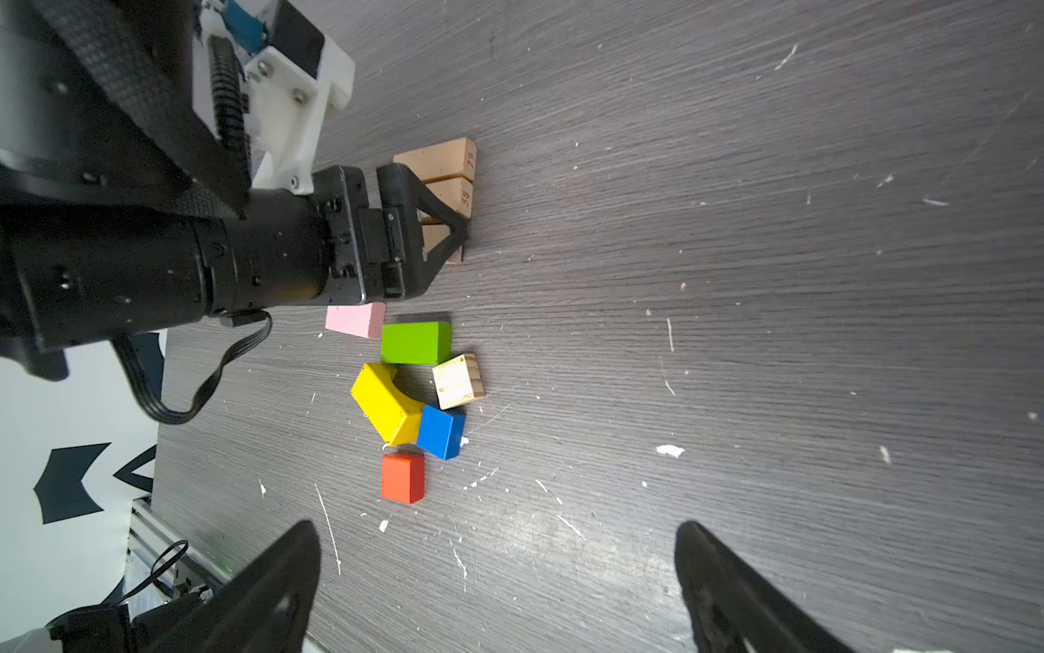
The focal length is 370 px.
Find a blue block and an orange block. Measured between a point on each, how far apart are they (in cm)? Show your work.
Blue block: at (440, 433), depth ≈ 25.3 cm
Orange block: at (400, 466), depth ≈ 26.9 cm
Offset across the image ≈ 4.2 cm
Depth offset = 26.9 - 25.3 = 1.6 cm
Total distance = √(offset across the image² + depth offset²) = √(4.2² + 1.6²) = 4.5 cm
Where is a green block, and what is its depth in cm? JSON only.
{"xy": [415, 343], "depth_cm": 27.3}
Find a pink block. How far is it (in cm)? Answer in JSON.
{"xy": [356, 320], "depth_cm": 31.2}
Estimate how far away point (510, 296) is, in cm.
24.9
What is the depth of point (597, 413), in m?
0.212
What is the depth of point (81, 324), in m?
0.123
